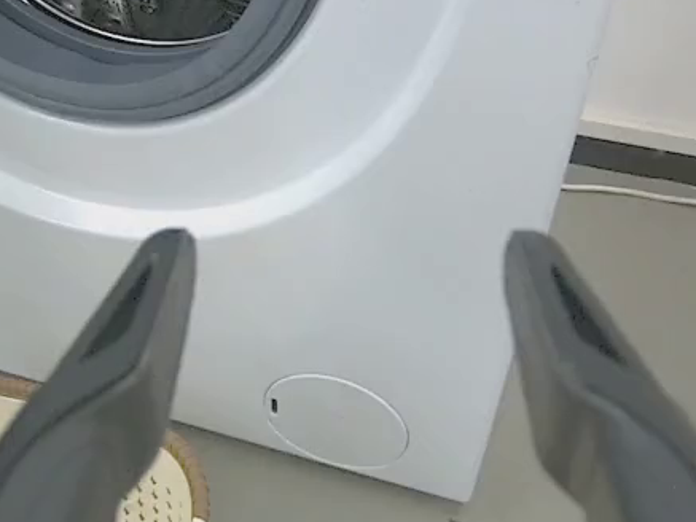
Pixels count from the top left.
Operator: I want the one farther from the camera, the surface at [613, 85] or the surface at [35, 11].
Robot: surface at [613, 85]
Operator: How far is the surface at [27, 290] from where the picture was taken (meters)? Digits only.
Robot: 0.621
Operator: From this vantage point, how far off is the surface at [461, 489] (meters)? Digits only.
Robot: 0.635
Operator: Please verify whether the lens is less than 0.88 meters from the surface at [196, 513]. Write 1 for yes and 0 for no.
Robot: 1
Operator: How far from the camera would you say the surface at [403, 287] is (meters)? Digits only.
Robot: 0.513
Operator: Checking: how far is the surface at [402, 400] from my camera right now (meters)? Digits only.
Robot: 0.583
